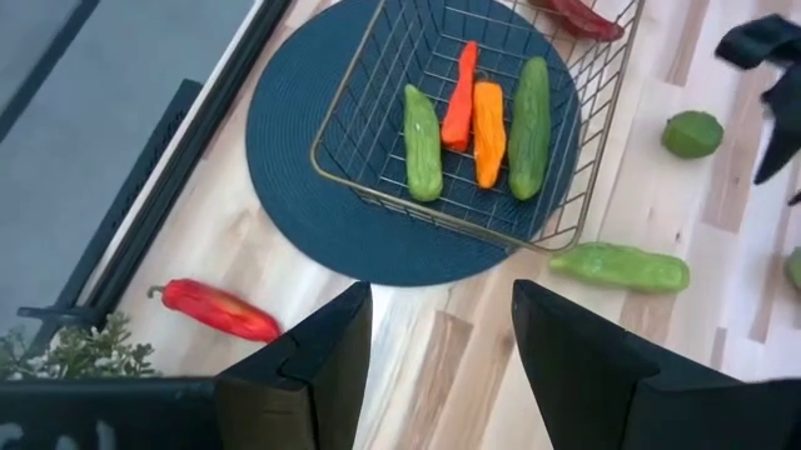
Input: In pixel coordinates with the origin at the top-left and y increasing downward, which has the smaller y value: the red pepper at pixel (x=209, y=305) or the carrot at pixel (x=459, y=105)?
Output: the carrot
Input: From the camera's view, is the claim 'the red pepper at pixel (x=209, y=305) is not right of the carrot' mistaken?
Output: no
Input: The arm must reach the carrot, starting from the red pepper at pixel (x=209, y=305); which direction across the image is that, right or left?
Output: right
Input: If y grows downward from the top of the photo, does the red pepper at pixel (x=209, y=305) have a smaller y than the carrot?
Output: no
